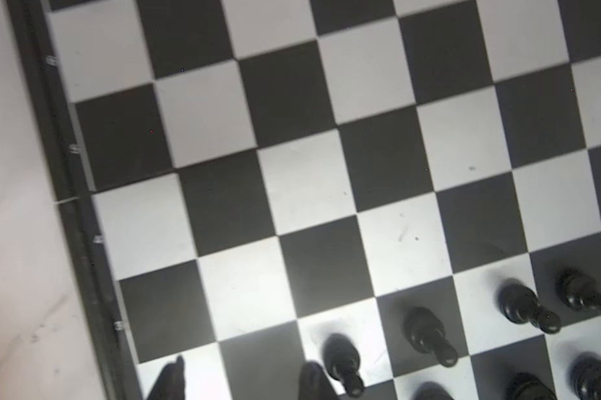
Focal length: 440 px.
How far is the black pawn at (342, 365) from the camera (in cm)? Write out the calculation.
Physical size: about 2.6 cm
Edge pixels: (332, 334), (353, 397)
Apparent size = sqrt((353 - 332)^2 + (397 - 334)^2) = 66 px
Depth = focal length * physical size / apparent size = 440 * 2.6 / 66 = 17.3 cm
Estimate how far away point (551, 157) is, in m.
0.19
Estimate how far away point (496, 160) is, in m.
0.19
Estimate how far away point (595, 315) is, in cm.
19.7
